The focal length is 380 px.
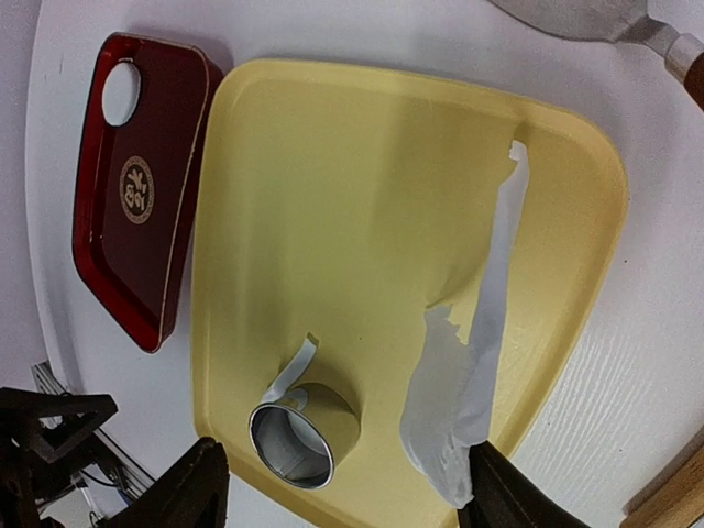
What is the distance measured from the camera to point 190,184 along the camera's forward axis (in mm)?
229

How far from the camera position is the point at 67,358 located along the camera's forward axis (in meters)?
0.468

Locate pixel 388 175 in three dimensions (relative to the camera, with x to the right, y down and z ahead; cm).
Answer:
(2.1, -4.3, 17.7)

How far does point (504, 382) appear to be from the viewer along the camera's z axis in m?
0.171

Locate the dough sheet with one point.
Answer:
(457, 396)

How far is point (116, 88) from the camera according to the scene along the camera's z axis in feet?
0.834

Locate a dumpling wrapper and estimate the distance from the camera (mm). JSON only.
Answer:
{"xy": [122, 94], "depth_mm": 251}

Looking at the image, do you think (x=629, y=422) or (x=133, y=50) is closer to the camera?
(x=629, y=422)

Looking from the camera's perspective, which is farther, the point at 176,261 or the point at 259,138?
the point at 176,261

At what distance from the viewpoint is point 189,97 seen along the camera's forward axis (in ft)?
0.742

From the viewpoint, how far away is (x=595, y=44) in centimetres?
11.9

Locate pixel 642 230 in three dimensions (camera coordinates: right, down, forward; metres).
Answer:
(0.129, -0.015, 0.128)

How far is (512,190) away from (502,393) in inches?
3.91

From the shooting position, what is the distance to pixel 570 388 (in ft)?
0.513

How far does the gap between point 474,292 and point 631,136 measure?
0.102 metres

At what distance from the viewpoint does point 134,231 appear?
288mm

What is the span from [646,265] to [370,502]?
0.741ft

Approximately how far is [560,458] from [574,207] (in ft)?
0.436

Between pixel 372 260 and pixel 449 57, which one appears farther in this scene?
pixel 372 260
